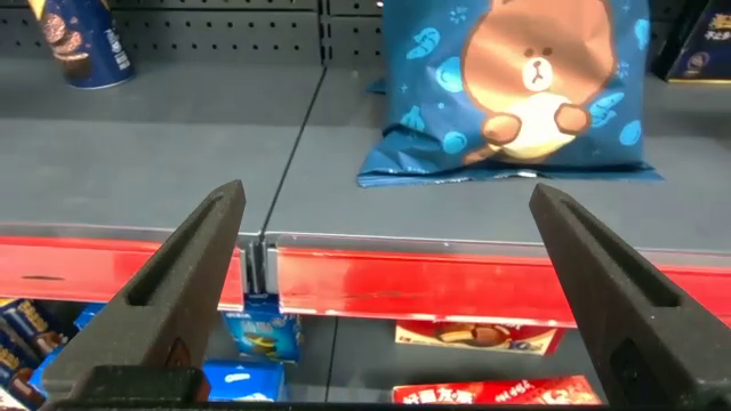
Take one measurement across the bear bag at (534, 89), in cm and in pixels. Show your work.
True span ≈ 15.7 cm
Endpoints: (387, 93), (643, 87)
Span in pixels = sqrt((643 - 387)^2 + (93 - 87)^2) = 256 px
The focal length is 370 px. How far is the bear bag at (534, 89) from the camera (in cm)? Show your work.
Depth = focal length * true span / span in pixels = 370 * 15.7 / 256 = 22.7 cm
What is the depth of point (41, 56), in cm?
44.7
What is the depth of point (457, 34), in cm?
22.1
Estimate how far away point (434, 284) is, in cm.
21.5
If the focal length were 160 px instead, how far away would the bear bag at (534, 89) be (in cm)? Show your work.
Depth = focal length * true span / span in pixels = 160 * 15.7 / 256 = 9.8 cm
